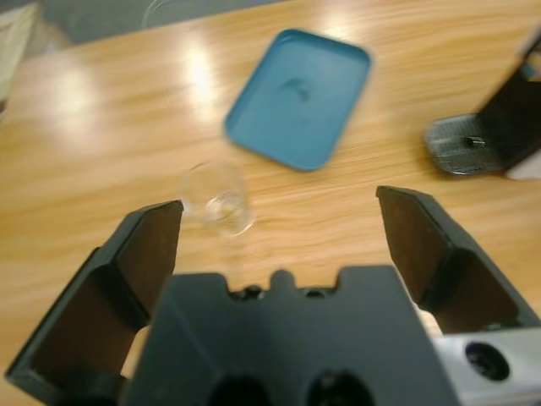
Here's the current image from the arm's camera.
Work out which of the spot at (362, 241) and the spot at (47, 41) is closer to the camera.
spot at (362, 241)
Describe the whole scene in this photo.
A dark gripper with two open jaws reaches over a light wooden table. A clear glass and a blue tray with rounded corners sit on the table. At the right edge, part of a black object with a metallic grid-like tray at its base is visible.
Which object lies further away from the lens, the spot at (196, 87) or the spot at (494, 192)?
spot at (196, 87)
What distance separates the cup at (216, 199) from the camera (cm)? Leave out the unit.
35.5
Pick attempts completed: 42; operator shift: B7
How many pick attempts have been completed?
42 pick attempts have been completed.
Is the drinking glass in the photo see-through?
Yes, the glass is clear and the tabletop shows through it.
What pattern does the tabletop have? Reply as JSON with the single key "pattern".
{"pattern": "wood grain"}
